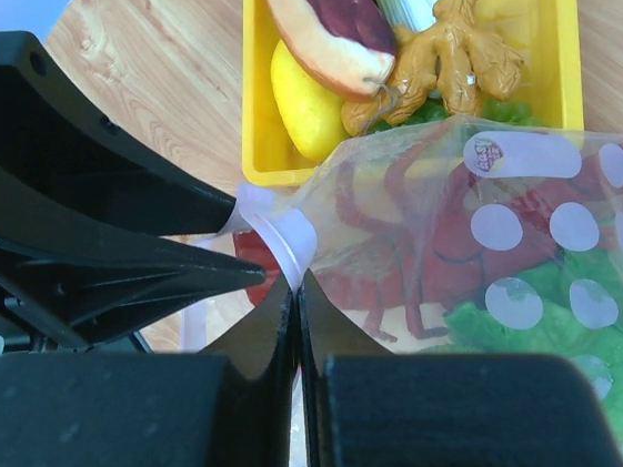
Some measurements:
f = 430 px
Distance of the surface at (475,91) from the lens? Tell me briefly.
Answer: Around 28.8 centimeters.
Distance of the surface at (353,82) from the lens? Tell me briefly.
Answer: Around 30.2 centimeters.
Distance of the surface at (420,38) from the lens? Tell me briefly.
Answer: Around 30.2 centimeters.
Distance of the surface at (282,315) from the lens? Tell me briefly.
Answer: Around 9.9 centimeters.
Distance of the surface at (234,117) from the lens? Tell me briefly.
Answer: Around 43.4 centimeters.
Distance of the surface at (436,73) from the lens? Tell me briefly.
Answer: Around 30.4 centimeters.
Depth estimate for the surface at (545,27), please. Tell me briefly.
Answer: 30.7 centimeters, roughly.
